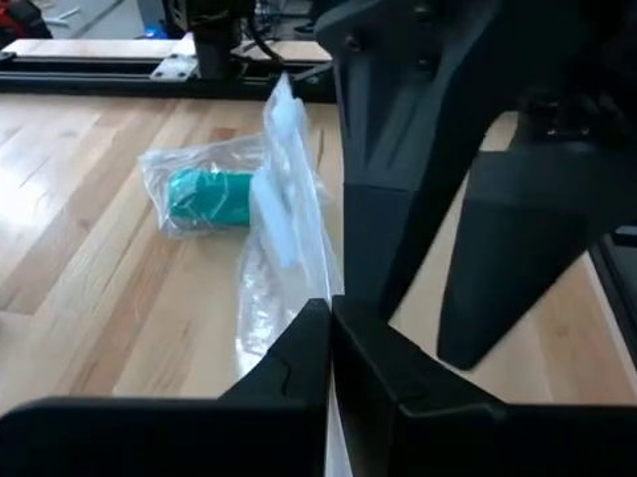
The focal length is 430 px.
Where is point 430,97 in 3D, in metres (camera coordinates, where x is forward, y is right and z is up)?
(0.097, 0.024, 0.031)

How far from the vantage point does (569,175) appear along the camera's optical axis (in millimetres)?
125

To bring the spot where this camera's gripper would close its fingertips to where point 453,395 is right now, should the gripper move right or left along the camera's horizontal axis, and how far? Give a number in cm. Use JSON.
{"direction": "right", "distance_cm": 1.7}

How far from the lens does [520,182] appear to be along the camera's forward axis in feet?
0.437

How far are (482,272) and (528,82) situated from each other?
2.14 inches

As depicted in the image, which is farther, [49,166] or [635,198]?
[49,166]

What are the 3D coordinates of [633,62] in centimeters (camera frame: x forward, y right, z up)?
(11.6, 8.0, 4.5)

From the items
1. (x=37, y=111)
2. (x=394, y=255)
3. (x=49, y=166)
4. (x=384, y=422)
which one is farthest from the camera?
(x=37, y=111)

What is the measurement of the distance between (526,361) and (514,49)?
239 millimetres

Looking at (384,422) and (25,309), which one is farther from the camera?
(25,309)

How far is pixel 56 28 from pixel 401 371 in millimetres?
3305

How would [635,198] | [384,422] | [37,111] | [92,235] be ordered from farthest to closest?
[37,111], [92,235], [635,198], [384,422]

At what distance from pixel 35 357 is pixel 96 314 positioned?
1.84 inches

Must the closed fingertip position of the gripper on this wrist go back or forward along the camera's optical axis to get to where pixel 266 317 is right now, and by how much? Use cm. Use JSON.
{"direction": "forward", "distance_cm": 18.7}

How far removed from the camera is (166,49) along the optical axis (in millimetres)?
601

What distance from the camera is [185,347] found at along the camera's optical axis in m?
0.283

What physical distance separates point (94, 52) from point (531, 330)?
64.9cm

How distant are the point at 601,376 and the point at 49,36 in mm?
2742

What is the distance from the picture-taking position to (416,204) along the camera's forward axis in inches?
3.95

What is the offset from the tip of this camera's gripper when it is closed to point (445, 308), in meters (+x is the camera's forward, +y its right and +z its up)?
(0.026, 0.038, -0.002)

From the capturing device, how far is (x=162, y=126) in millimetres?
482

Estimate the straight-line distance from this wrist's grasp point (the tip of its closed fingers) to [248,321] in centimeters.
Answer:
19.7

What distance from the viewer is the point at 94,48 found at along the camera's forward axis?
0.611 m

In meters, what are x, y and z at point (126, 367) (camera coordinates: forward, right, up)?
(0.272, -0.126, -0.085)

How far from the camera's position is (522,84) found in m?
0.098

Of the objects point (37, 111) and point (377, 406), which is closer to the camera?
point (377, 406)

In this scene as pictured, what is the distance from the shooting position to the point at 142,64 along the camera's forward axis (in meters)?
0.555
